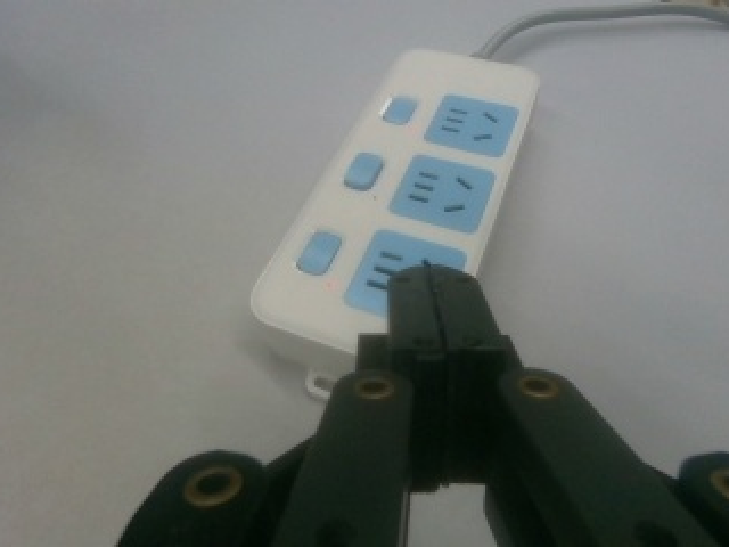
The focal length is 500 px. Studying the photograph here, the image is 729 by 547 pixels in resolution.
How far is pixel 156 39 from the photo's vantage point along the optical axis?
31.6 cm

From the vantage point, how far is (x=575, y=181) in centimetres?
23.1

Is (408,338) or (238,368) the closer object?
(408,338)

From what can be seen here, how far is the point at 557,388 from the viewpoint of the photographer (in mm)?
71

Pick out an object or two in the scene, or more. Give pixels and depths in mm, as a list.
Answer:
- strip [404, 194]: 191 mm

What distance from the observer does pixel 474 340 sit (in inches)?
3.26

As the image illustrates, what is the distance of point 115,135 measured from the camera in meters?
0.27

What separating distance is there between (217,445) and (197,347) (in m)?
0.04

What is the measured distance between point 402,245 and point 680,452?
0.384 ft

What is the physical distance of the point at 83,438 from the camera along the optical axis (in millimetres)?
177

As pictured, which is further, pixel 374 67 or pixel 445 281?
pixel 374 67

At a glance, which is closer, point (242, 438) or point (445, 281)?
point (445, 281)

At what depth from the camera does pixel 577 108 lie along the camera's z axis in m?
0.26

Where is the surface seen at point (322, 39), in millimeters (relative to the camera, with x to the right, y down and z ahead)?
(-26, -144, 307)

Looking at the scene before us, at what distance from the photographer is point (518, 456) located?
0.211 ft

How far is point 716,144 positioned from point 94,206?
1.003 feet

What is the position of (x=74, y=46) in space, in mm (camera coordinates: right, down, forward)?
(-182, -143, 316)

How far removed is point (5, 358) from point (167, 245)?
0.07 meters
